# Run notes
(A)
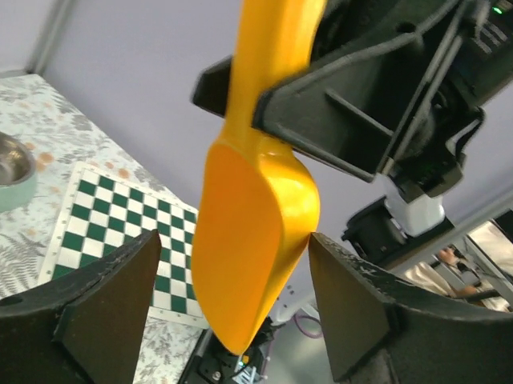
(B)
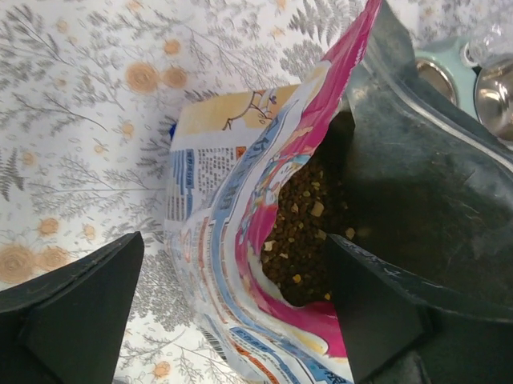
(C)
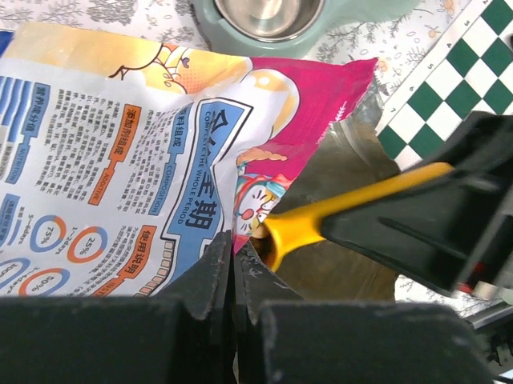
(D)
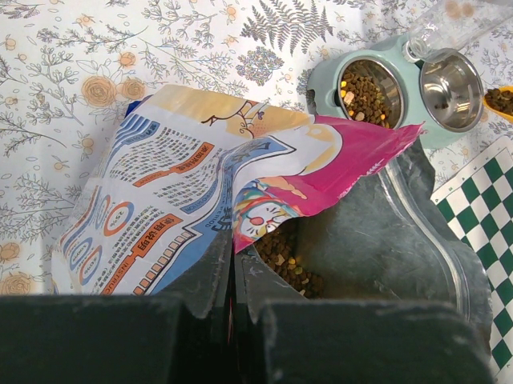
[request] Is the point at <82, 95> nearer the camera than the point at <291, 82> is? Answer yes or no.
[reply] Yes.
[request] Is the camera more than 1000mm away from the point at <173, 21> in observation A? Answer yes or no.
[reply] No.
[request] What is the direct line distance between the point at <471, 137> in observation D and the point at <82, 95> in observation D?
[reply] 638mm.
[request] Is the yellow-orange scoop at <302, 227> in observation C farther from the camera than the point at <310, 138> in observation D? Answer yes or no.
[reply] Yes.
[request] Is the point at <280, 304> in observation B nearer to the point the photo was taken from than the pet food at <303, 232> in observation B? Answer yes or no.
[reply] Yes.
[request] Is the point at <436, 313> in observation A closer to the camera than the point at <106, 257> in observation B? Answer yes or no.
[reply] Yes.
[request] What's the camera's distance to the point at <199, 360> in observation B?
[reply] 429mm.
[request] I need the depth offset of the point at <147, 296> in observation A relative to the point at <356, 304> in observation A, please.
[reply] 38mm.
